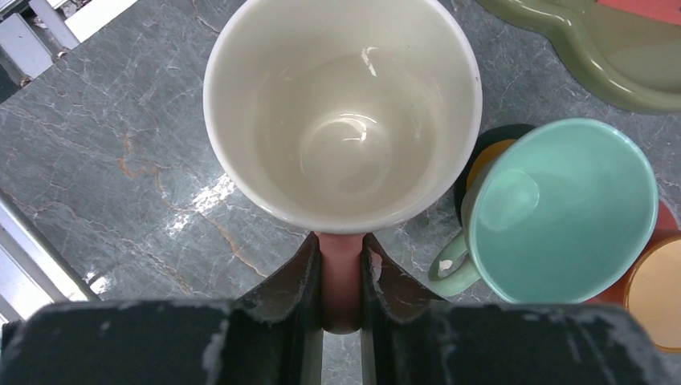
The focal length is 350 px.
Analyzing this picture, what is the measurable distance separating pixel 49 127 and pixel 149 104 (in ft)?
0.198

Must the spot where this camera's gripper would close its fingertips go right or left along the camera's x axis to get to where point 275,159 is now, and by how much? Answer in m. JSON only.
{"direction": "left", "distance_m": 0.024}

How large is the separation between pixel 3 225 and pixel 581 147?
12.94 inches

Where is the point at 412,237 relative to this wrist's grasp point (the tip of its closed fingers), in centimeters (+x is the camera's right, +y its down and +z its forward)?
(4.5, 0.9, 7.5)

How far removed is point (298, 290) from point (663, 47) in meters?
0.269

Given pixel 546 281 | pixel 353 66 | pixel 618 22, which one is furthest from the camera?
pixel 618 22

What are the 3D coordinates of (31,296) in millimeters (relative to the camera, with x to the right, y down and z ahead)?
(-195, 64, 214)

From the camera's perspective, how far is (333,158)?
14.8 centimetres

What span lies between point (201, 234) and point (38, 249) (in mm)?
99

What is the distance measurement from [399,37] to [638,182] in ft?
0.460

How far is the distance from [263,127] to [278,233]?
108mm

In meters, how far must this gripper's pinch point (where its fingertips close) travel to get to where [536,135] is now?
0.100

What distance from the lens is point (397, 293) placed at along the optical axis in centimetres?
8.0

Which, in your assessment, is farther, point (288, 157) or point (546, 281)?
point (546, 281)

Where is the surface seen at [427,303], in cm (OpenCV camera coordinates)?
(1.7, 2.3, 7.4)

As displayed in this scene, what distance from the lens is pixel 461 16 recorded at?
0.686 feet

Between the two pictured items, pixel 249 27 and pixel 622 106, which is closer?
pixel 249 27

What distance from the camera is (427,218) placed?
0.223 m

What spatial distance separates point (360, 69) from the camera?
0.424ft

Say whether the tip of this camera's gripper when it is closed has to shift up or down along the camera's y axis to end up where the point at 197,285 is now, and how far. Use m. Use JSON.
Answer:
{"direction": "down", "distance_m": 0.040}

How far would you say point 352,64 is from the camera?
12.8cm

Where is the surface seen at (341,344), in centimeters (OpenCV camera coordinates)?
(-0.3, 10.1, 23.1)

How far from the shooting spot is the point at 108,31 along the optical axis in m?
0.198

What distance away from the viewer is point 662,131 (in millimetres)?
226

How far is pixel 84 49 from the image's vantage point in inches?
7.83

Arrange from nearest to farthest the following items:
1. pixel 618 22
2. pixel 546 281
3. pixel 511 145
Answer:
pixel 511 145 → pixel 546 281 → pixel 618 22

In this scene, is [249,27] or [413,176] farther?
[413,176]
